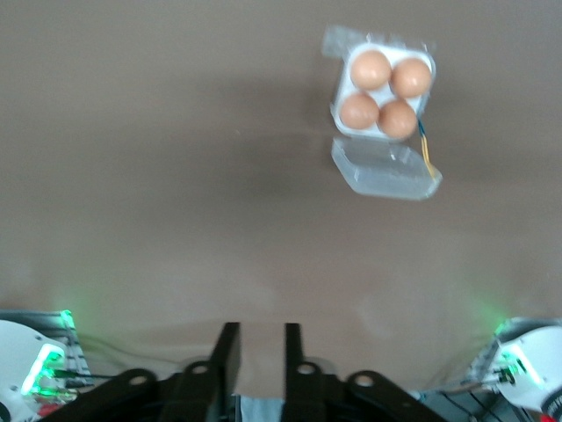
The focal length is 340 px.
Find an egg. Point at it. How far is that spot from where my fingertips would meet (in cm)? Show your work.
Where the fingertips would meet: at (262, 343), depth ≈ 16.4 cm
Egg: at (370, 72), depth ≈ 35.9 cm
Ahead = object depth − fingertip depth = 35.9 − 16.4 = 19.5 cm
Right of the fingertips ≈ 10.2 cm
Down from the fingertips ≈ -21.3 cm
Straight-line distance = √(ahead² + right² + down²) = √(19.5² + 10.2² + (-21.3)²) = 30.6 cm
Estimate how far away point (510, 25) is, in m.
0.39
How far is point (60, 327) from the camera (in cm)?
59.0
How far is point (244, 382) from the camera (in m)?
0.75
